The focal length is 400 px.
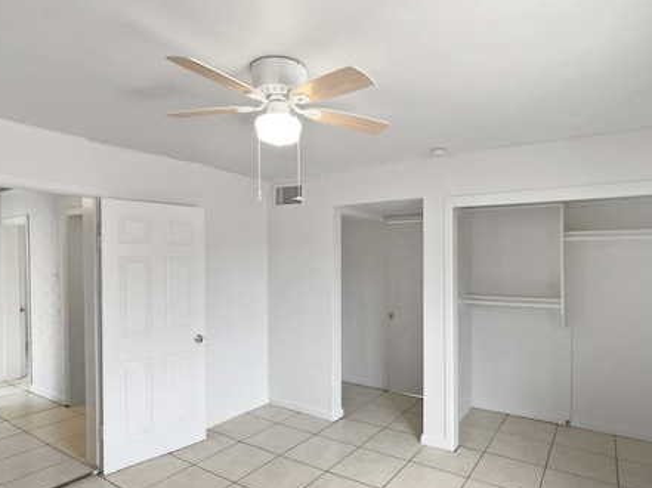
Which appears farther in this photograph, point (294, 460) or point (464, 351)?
point (464, 351)

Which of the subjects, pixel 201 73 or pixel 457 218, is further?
pixel 457 218

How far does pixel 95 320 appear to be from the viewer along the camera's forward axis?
308cm

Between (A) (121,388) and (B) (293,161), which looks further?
(B) (293,161)

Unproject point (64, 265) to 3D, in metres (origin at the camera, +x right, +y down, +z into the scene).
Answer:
(-2.78, 0.26, 4.49)

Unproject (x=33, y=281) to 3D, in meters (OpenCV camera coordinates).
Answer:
(-3.42, 0.48, 4.94)

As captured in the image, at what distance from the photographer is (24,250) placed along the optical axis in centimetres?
523

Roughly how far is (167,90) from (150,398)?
7.71 feet

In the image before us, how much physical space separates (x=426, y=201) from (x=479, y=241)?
1079 millimetres

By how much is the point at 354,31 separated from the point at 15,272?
5.65m

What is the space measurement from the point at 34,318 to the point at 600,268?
242 inches

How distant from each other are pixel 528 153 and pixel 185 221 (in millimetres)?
2808

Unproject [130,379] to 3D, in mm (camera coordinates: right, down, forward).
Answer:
(-1500, 1069, 3124)

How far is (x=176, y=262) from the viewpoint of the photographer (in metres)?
3.45

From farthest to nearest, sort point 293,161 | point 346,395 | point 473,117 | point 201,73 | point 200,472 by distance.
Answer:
point 346,395, point 293,161, point 200,472, point 473,117, point 201,73

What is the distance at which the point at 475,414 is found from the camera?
3.86 metres

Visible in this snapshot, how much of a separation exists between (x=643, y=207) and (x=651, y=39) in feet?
7.63

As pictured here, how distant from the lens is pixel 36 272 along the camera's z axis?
4.89m

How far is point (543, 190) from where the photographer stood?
2838mm

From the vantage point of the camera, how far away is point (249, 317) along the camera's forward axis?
4182mm

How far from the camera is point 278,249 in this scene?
4307 millimetres

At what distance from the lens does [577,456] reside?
2.92m

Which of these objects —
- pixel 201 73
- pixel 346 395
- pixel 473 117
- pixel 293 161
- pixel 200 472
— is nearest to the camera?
pixel 201 73
